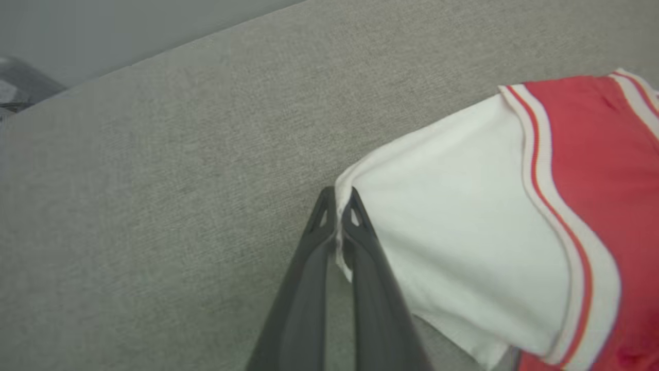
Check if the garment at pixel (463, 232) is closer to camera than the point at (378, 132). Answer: Yes
